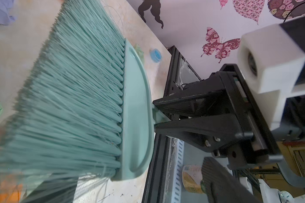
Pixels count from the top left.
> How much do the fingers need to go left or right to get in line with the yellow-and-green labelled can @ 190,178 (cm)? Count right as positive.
14.5
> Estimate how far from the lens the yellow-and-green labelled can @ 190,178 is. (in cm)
39.2
